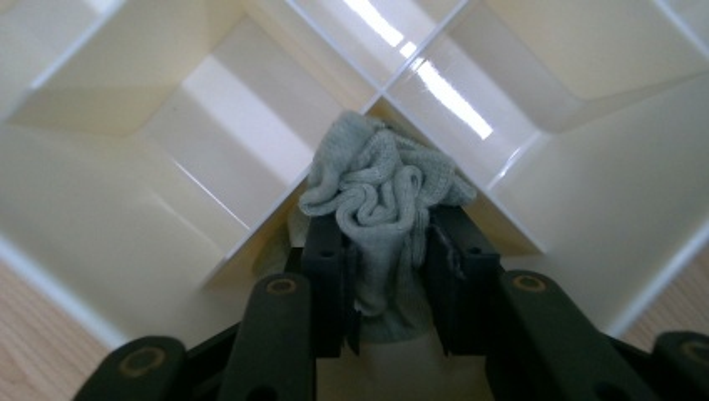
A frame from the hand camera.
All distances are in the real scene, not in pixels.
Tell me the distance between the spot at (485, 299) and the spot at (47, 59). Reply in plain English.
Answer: Going straight from the spot at (485, 299) to the spot at (47, 59) covers 6.2 inches.
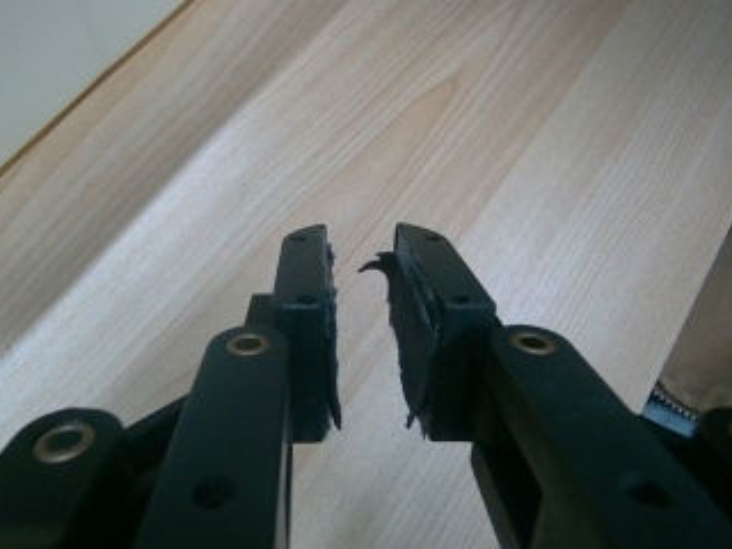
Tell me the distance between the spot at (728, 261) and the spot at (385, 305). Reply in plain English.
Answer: Going straight from the spot at (728, 261) to the spot at (385, 305) covers 7.5 inches.
